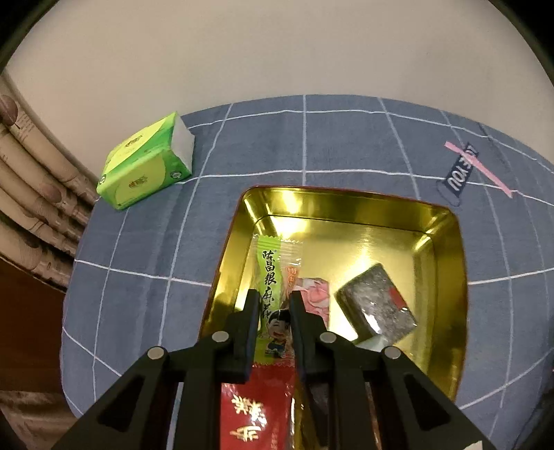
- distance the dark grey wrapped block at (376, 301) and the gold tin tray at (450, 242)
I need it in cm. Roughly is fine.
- distance from the dark grey wrapped block at (376, 301) to the gold tin tray at (450, 242) is roughly 8 cm
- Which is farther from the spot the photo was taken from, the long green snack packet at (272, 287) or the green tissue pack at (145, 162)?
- Of the long green snack packet at (272, 287) and the green tissue pack at (145, 162), the more remote from the camera is the green tissue pack.
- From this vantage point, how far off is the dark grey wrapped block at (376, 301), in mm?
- The dark grey wrapped block at (376, 301) sits 130 mm from the camera.
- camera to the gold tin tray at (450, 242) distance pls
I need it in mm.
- The gold tin tray at (450, 242) has a depth from the camera of 127 mm.
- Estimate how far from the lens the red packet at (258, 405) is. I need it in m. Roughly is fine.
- The red packet at (258, 405) sits 0.09 m from the camera.
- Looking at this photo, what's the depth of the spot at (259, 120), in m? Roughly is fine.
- Looking through the camera, the spot at (259, 120) is about 0.28 m away.
